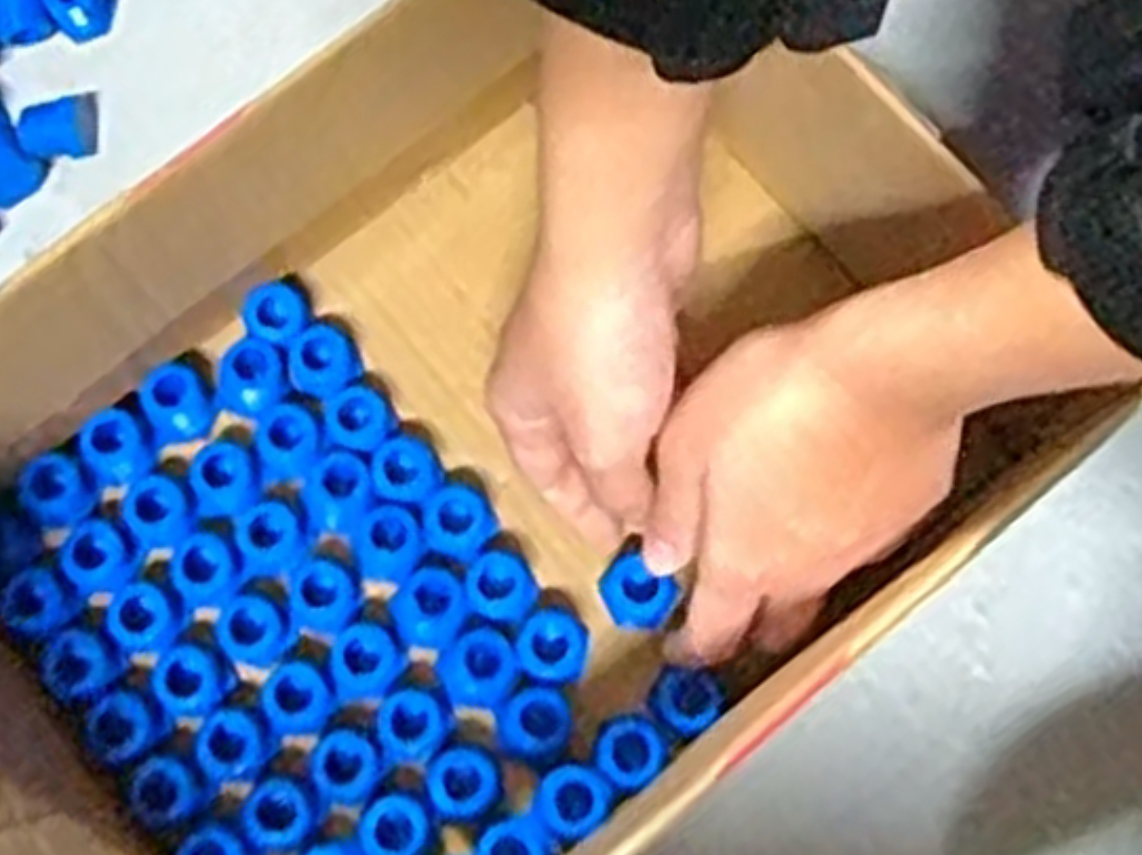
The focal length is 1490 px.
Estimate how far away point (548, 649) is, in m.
0.469
